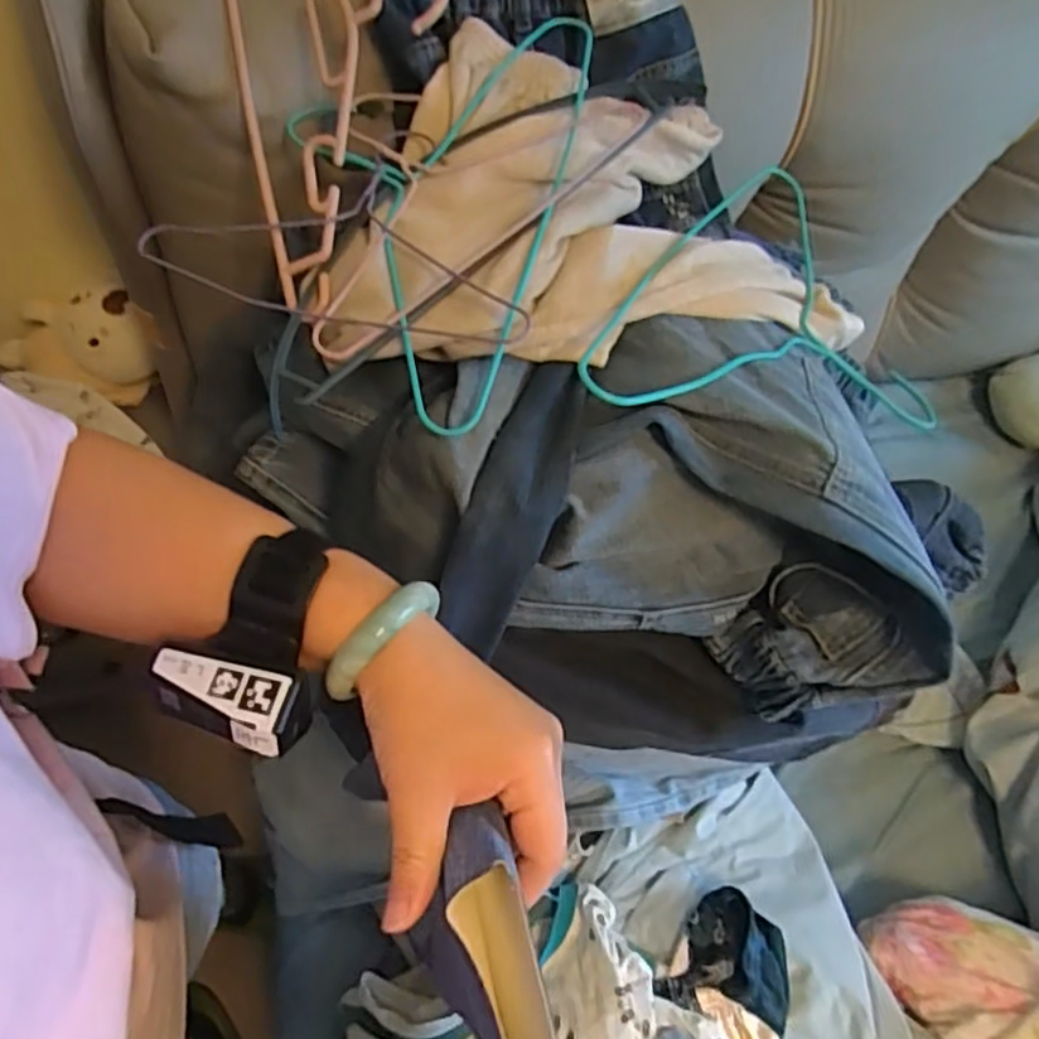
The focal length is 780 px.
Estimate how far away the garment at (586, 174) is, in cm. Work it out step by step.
Edge pixels: (315, 326), (863, 326)
True span ≈ 38.1 cm
Span in pixels = 863 - 315 = 548 px
Depth = focal length · true span / span in pixels = 780 · 38.1 / 548 = 54.2 cm
